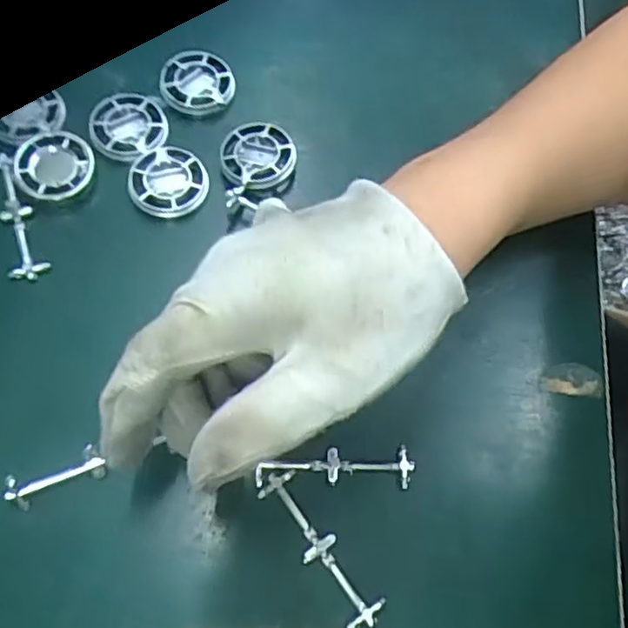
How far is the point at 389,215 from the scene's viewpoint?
231 mm

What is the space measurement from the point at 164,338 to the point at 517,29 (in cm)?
29.1

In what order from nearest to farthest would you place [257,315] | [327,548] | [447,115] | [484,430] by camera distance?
[257,315] → [327,548] → [484,430] → [447,115]

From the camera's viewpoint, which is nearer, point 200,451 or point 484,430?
point 200,451

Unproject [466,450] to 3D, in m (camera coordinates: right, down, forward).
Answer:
(0.070, 0.062, 0.302)

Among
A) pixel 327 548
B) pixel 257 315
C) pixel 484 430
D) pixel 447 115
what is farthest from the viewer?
pixel 447 115

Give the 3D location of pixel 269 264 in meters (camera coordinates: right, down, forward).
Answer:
(-0.014, -0.016, 0.212)

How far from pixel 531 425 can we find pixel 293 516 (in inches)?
4.67

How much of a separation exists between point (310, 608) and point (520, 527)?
3.89 inches

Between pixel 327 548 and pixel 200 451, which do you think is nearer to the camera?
pixel 200 451

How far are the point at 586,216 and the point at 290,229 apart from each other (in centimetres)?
17.0

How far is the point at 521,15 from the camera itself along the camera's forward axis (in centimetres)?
36.2

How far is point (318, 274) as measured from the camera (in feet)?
0.704

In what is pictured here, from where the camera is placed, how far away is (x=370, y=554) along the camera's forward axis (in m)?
0.280

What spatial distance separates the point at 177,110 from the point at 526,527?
277 mm

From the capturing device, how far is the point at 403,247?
22.5 cm

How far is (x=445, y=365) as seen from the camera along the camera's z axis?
308 mm

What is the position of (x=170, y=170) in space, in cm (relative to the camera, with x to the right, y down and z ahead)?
(-7.5, -7.5, 34.3)

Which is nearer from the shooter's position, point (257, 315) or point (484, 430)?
point (257, 315)

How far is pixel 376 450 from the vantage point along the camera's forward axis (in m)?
0.297

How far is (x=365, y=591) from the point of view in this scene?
274mm

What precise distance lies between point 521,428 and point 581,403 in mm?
34

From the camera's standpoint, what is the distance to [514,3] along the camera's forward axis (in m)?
0.341
